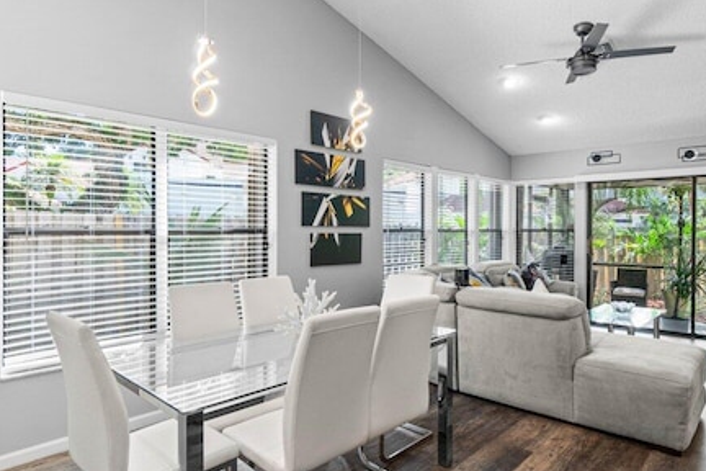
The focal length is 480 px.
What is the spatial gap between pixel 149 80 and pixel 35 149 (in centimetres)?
87

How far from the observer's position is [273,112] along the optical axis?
4.13 m

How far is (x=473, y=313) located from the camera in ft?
12.1

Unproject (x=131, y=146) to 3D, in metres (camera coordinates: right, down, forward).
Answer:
(-1.53, -0.62, 3.30)

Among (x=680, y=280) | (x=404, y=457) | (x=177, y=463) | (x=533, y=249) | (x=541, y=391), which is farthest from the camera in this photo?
(x=533, y=249)

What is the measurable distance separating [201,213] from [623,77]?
435 centimetres

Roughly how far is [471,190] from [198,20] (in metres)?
4.28

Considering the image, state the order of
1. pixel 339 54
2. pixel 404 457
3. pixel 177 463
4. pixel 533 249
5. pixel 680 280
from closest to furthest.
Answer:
1. pixel 177 463
2. pixel 404 457
3. pixel 339 54
4. pixel 680 280
5. pixel 533 249

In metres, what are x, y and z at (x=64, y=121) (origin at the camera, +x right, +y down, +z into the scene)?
(-1.81, -0.72, 2.99)

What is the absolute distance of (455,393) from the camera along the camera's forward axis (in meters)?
3.94

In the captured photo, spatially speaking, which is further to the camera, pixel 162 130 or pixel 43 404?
pixel 162 130

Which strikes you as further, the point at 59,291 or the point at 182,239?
the point at 182,239

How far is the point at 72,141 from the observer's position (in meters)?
3.03

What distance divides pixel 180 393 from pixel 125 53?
2.45 metres

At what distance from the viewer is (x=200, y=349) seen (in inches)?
96.2

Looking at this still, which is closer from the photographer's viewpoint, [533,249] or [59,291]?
[59,291]

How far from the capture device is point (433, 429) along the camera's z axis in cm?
329

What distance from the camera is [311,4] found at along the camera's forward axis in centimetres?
445

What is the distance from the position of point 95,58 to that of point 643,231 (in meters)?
6.60

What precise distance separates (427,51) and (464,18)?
743 millimetres

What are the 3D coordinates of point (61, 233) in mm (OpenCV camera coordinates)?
(-1820, -18, 2990)

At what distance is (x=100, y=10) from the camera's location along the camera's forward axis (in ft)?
10.1

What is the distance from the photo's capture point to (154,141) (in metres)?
3.42
